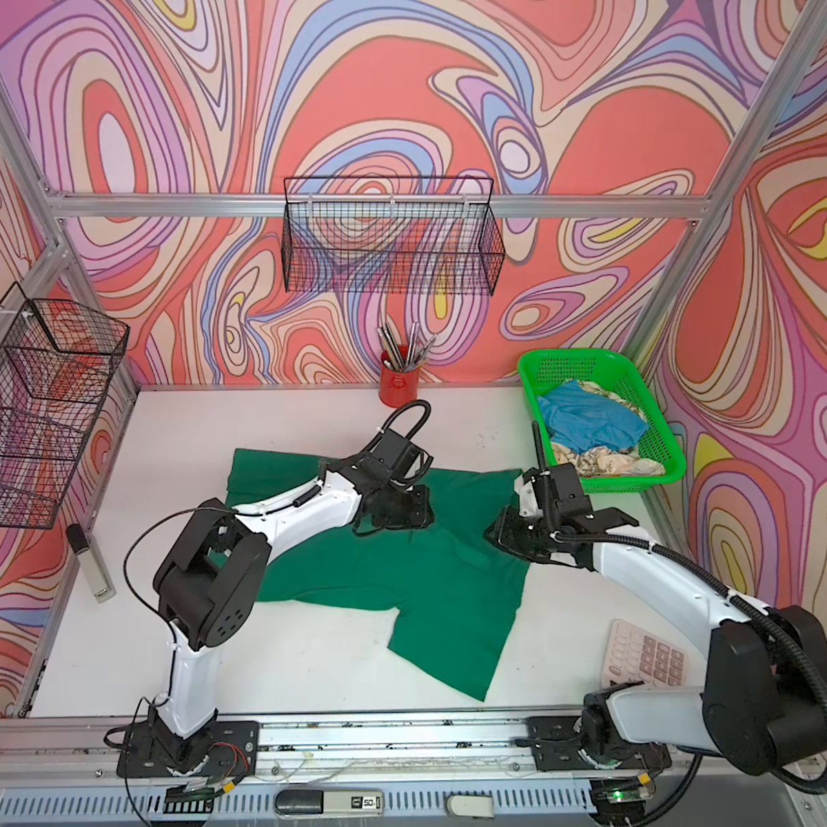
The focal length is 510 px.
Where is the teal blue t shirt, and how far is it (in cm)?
(577, 417), 111.0 cm
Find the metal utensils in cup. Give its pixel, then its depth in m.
(401, 358), 1.176 m
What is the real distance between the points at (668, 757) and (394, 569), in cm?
48.1
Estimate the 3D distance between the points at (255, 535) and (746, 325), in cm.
89.8
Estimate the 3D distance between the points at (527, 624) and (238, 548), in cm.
59.9
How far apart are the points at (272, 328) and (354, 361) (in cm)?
21.3
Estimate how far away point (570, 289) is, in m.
1.089
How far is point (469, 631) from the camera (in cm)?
85.4
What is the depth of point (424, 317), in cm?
114.8
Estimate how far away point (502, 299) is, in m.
1.115
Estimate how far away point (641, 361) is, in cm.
118.9
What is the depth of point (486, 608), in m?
0.879
